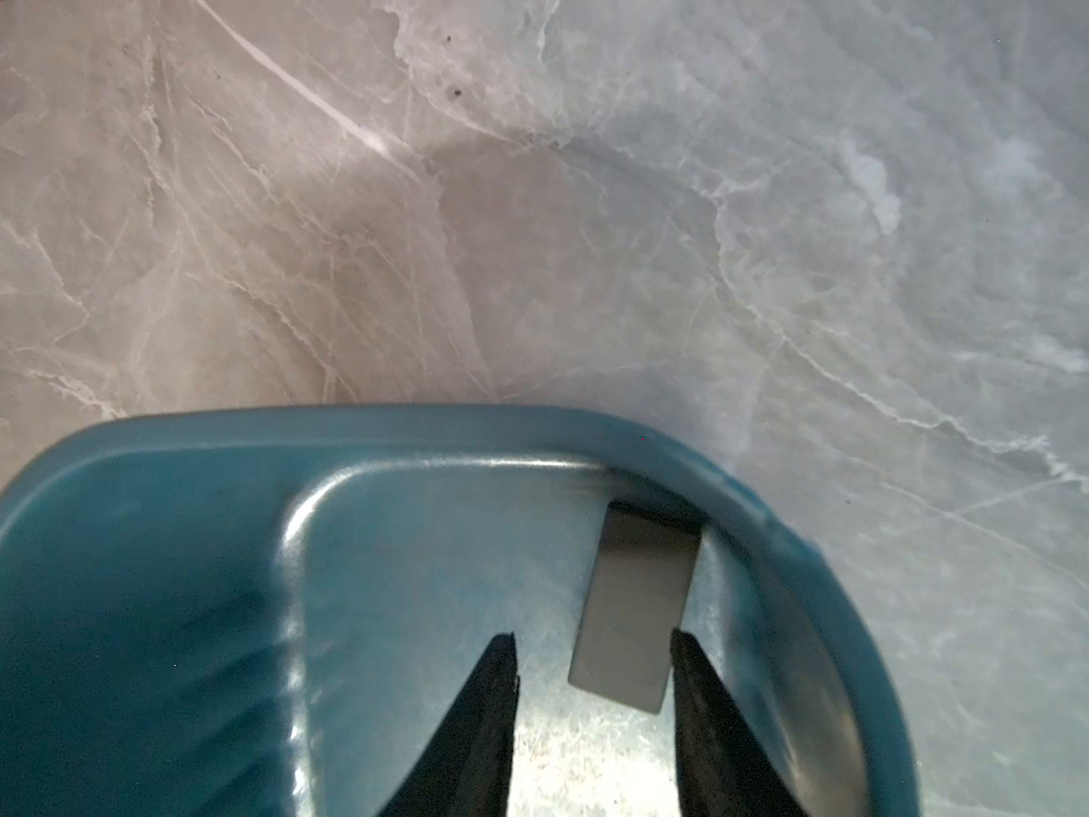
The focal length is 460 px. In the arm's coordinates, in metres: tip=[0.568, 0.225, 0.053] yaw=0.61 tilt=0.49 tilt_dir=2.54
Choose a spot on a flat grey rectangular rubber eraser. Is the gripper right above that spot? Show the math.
Flat grey rectangular rubber eraser: at (634, 608)
Spot straight below the gripper: (611, 615)
Offset right in the picture ≈ 0.006 m
Offset up in the picture ≈ 0.002 m
Picture right, in the arm's axes = (cos(yaw), sin(yaw)) = (cos(0.61), sin(0.61)) = (0.820, 0.573)
Picture up, in the arm's axes = (-sin(yaw), cos(yaw)) = (-0.573, 0.820)
Move = offset right * picture right + offset up * picture up = 0.006 * (0.820, 0.573) + 0.002 * (-0.573, 0.820) = (0.004, 0.005) m
Goal = tip + move = (0.568, 0.225) + (0.004, 0.005) = (0.572, 0.230) m
Distance to move = sqrt(0.004^2 + 0.005^2) = 0.006 m
Lined up (within 0.02 m)? 0.006 < 0.02, so yes
